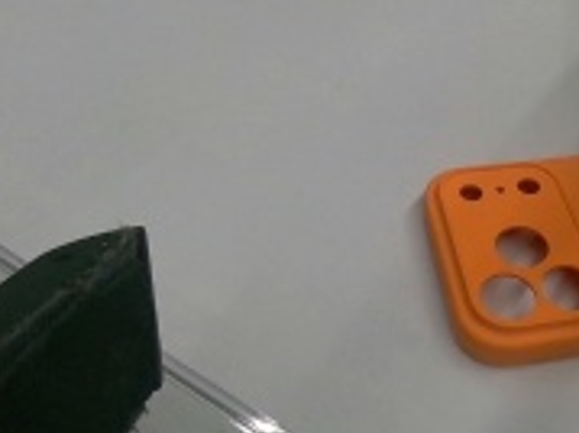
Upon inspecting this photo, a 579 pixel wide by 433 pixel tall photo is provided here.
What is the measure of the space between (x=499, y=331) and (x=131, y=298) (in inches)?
5.45

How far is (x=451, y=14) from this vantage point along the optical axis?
1.071ft

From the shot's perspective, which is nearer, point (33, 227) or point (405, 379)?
point (405, 379)

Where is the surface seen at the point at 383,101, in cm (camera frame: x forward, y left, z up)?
(28.7, -3.9, 4.7)

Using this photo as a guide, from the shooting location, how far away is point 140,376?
88mm

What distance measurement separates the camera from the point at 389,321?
216 mm

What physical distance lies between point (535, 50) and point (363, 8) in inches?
3.34

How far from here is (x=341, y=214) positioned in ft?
0.814

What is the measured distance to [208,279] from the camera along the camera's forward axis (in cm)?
23.4

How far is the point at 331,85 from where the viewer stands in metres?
0.297

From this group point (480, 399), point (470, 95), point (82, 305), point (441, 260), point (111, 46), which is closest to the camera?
point (82, 305)

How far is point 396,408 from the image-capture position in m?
0.197

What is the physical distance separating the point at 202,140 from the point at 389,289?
100mm

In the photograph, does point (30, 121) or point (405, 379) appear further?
point (30, 121)

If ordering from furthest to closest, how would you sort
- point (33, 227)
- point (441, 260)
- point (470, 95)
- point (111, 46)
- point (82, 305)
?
point (111, 46), point (470, 95), point (33, 227), point (441, 260), point (82, 305)

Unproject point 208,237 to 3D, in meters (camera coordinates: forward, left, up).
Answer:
(0.246, 0.025, -0.007)

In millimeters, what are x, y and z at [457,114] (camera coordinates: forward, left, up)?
(278, -68, 41)

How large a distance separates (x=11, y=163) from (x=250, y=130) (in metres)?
0.086

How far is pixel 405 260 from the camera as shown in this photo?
9.11 inches

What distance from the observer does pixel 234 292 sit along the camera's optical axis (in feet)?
0.755

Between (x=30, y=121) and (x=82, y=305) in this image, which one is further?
(x=30, y=121)

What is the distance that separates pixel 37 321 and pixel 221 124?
0.218 m

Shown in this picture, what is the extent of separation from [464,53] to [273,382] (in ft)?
0.576
